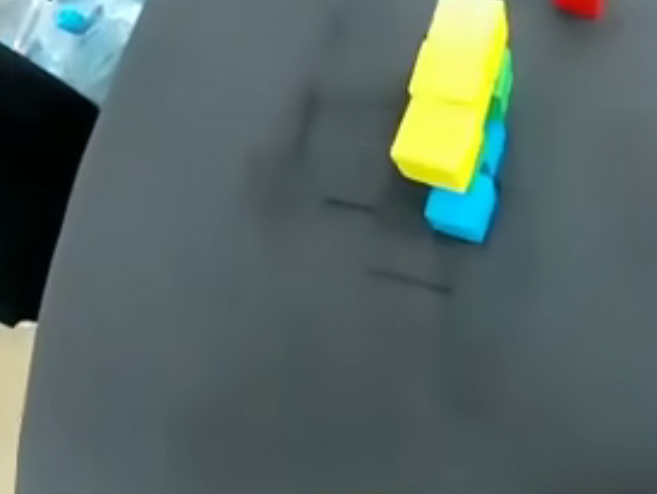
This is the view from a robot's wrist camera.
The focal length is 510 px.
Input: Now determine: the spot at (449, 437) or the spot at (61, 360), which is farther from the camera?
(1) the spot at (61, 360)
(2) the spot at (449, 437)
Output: (1)
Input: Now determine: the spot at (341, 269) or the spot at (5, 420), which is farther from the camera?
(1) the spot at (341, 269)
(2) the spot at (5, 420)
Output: (2)
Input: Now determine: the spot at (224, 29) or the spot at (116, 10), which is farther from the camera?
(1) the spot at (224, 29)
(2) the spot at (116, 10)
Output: (2)
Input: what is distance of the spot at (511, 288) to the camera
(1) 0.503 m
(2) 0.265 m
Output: (2)
